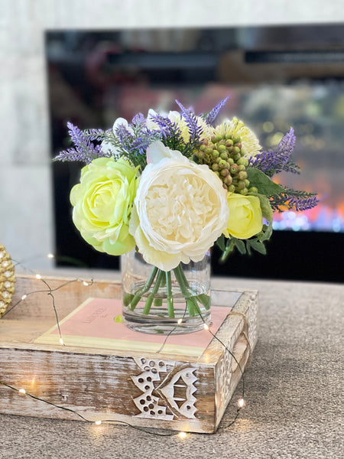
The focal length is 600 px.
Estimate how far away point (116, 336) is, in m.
0.735
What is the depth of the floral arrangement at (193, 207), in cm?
70.1
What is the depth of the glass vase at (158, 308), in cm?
76.2
